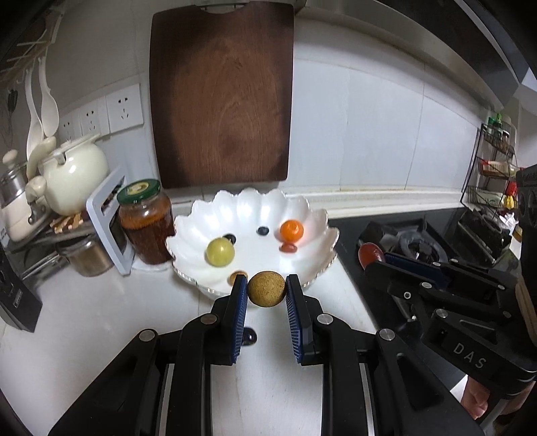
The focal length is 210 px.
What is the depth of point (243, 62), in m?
0.28
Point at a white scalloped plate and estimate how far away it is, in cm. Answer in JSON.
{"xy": [239, 214], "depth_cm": 44.2}
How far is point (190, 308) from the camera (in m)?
0.28
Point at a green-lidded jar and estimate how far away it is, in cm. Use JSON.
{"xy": [146, 218], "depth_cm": 29.0}
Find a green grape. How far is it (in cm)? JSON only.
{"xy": [221, 252], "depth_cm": 32.6}
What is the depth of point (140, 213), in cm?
28.5
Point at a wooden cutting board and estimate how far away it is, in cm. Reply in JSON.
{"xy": [221, 71], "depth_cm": 28.0}
